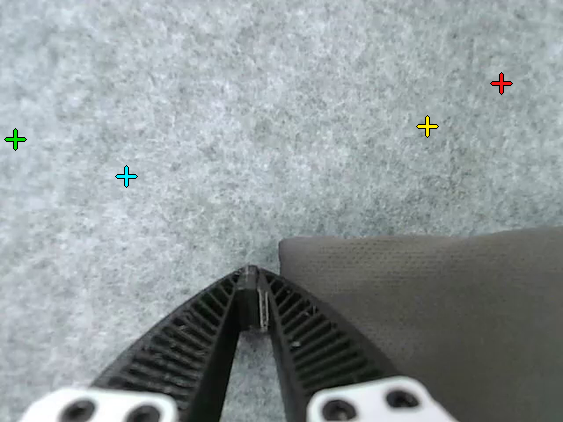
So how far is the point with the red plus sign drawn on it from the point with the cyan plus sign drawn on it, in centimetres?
~11.7cm
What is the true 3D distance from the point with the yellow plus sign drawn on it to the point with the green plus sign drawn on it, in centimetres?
I'd say 12.1cm.
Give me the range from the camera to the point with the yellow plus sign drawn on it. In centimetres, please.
About 12.2cm from the camera.
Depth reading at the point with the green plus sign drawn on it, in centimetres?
Maybe 11.5cm.
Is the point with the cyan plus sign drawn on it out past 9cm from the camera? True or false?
True.
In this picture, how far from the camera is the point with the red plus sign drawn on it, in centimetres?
It's about 12.3cm away.
